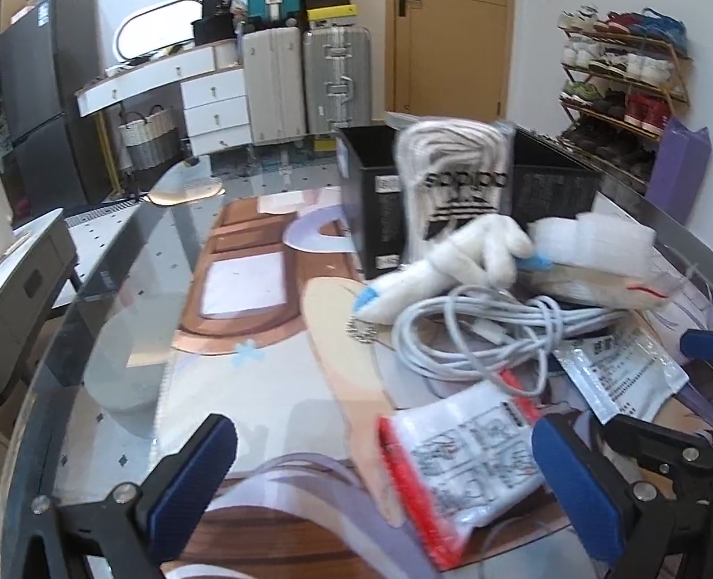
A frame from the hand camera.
So how far away from us is the point at x=673, y=243 in this picture, in meters? Round it. -> About 0.29m.
What is the depth value of the point at x=180, y=298, in meters? Round it. -> About 0.23m.
Taking 0.93m as the threshold, is the point at x=106, y=153 beyond it from the camera? (yes/no) -> Yes.
Can you tell how far the point at x=586, y=578 is from the camera, in meters? Round it. -> About 0.08m.
